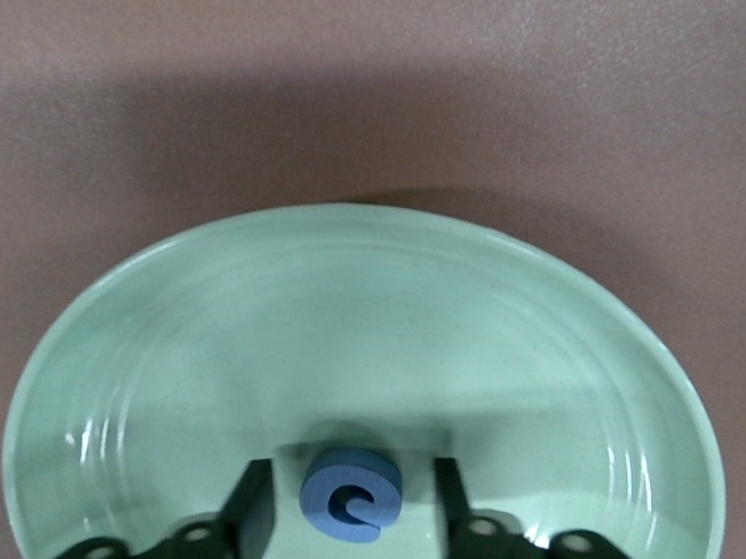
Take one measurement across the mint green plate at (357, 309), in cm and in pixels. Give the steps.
Actual size ≈ 17.3 cm
Edges: (12, 408), (703, 408)
Size in the image = 703 - 12 = 691 px
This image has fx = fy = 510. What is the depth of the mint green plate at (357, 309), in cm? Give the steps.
Depth = focal length · actual size / size in the image = 510 · 17.3 / 691 = 12.8 cm
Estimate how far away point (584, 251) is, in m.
0.133
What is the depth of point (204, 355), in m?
0.143
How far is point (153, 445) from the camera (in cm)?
15.5
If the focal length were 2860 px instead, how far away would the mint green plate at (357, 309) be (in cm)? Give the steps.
Depth = focal length · actual size / size in the image = 2860 · 17.3 / 691 = 71.6 cm
